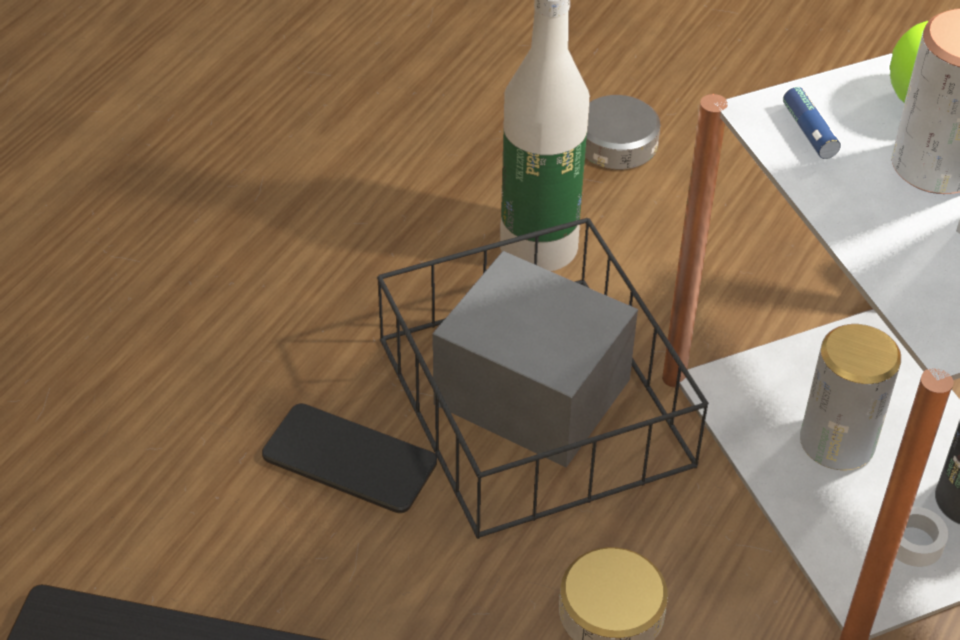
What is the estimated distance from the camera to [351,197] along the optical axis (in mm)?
1687

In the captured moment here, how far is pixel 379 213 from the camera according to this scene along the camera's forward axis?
167.2cm

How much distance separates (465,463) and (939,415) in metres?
0.471

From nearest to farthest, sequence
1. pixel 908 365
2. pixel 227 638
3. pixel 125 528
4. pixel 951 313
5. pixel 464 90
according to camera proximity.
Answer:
pixel 951 313 → pixel 227 638 → pixel 125 528 → pixel 908 365 → pixel 464 90

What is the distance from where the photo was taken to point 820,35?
6.157 ft

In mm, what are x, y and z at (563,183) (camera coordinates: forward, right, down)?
(1540, 76, -125)

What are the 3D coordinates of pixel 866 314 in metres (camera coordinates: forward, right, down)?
(1.578, 0.361, -0.005)

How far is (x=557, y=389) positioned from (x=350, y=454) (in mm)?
195

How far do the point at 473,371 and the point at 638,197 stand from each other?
0.346m

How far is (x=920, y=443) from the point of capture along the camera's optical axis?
1.135m

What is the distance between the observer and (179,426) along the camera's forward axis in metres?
1.484

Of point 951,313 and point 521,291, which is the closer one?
point 951,313

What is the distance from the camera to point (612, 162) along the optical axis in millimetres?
1708

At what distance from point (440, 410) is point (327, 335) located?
138 millimetres

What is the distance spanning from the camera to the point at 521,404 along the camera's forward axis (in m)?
1.432

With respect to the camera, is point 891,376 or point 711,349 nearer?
point 891,376

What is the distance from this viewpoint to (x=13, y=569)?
137.9cm
